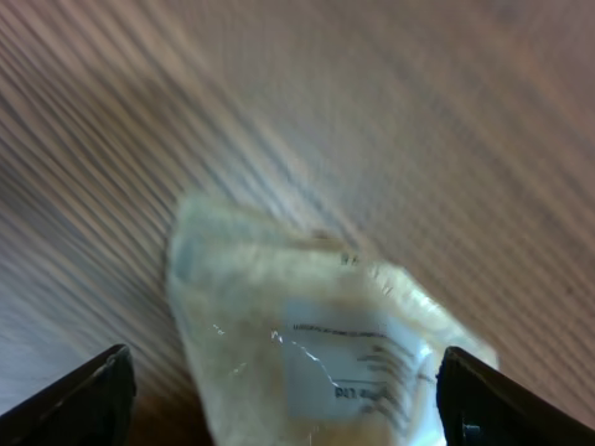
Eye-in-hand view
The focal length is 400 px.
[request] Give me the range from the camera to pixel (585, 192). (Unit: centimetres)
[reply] 21.1 cm.
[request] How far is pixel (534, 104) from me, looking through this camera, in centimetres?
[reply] 19.7 cm.
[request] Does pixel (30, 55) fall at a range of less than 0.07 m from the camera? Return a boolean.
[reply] False
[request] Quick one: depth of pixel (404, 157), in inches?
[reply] 7.0 in.
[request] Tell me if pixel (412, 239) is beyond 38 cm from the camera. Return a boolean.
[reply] False
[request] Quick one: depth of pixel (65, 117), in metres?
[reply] 0.134 m.
